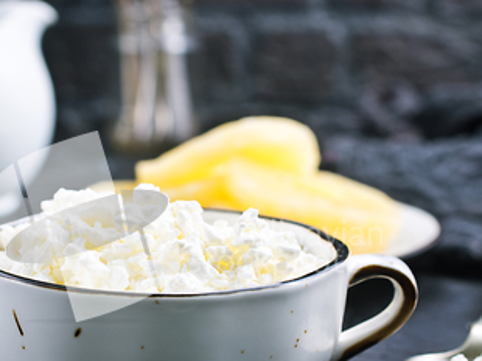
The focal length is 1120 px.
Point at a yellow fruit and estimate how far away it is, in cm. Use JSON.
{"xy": [232, 145], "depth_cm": 56.8}
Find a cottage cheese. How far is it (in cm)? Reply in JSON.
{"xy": [170, 251], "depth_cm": 34.5}
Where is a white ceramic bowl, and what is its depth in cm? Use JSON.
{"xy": [159, 347], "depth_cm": 32.8}
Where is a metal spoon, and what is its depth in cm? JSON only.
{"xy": [475, 349], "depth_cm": 41.6}
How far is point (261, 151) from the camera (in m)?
0.57
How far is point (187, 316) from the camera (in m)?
0.33
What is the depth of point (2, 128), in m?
0.62
